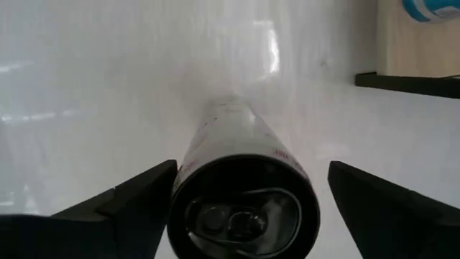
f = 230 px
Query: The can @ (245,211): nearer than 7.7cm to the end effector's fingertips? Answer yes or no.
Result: Yes.
